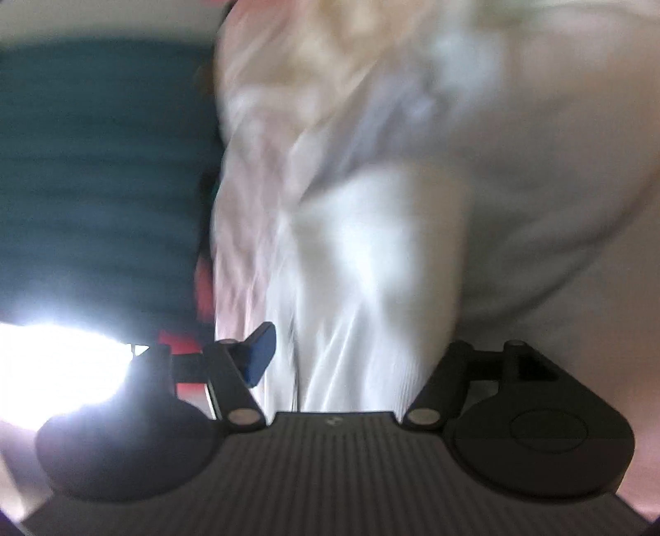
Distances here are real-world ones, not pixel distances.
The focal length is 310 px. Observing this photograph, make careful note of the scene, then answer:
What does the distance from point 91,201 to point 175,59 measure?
33.96 inches

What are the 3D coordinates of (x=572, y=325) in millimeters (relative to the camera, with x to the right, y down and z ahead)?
(87, 24, 88)

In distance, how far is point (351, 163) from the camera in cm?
20.6

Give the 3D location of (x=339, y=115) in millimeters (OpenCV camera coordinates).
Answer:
(1, -113, 222)

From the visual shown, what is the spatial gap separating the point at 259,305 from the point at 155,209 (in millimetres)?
1312

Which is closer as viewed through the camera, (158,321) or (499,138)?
(499,138)

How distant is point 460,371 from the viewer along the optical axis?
0.076 meters

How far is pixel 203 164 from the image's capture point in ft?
4.637

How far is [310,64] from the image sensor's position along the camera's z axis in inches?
10.53

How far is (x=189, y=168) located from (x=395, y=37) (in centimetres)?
148.3

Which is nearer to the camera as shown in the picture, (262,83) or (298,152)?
(298,152)

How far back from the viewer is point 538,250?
0.334ft

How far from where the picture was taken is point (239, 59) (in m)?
0.423

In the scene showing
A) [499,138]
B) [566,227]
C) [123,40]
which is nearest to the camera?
[566,227]

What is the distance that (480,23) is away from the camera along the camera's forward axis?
0.111 metres

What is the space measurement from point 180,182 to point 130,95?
581 mm

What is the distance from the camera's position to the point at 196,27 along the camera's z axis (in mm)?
1122

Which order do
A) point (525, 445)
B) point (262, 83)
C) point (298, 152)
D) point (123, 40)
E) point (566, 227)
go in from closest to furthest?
1. point (525, 445)
2. point (566, 227)
3. point (298, 152)
4. point (262, 83)
5. point (123, 40)

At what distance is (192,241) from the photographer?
4.768 feet

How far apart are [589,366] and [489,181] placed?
3.45 inches

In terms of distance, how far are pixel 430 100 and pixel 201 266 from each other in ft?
4.321

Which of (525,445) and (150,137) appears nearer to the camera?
(525,445)

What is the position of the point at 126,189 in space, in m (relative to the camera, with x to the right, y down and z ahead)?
(-1.055, -0.358, 1.247)
